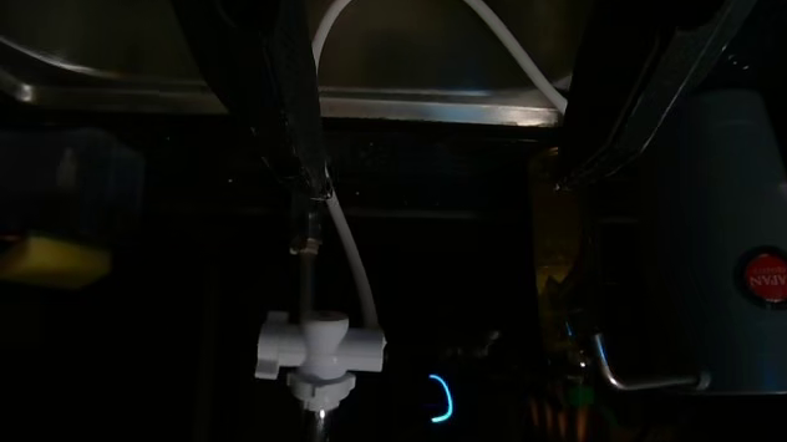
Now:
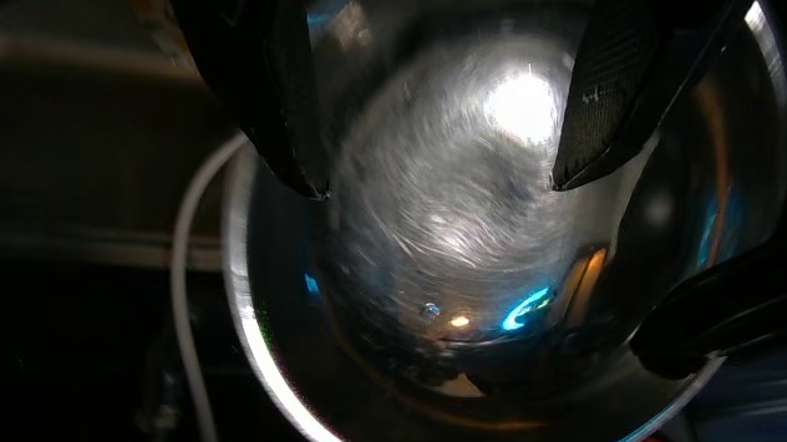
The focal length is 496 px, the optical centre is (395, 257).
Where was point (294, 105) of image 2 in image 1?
on the gripper
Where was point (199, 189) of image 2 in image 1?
[319, 39]
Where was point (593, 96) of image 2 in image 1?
on the gripper
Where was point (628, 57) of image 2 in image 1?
on the gripper
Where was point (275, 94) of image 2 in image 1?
on the gripper
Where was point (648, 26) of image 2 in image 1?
on the gripper
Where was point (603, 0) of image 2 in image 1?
on the gripper
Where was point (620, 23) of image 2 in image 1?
on the gripper
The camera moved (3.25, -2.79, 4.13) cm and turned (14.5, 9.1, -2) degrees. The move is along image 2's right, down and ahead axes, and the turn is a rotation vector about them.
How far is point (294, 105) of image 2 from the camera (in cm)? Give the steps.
Match in image 1: it moves with the camera, so can't triangulate
Depth ≈ 8.0 cm
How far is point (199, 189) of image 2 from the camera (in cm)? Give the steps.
Match in image 1: (319, 39)
Lens distortion: small
With the camera's turn undone = (319, 39) rotated by (-14.5, -9.1, 2) degrees = (250, 168)
Disparity in x = 250 − 199 = 51 px
Pixels from centre = 250 − 395 = -145 px
Depth = (focal length × move right − pixels from centre × move ahead) ÷ disparity = (496 × 3.25 − (-145) × 4.13) ÷ 51 = (1612 − (-598.85)) ÷ 51 = 2210.85 ÷ 51 = 43.4 cm
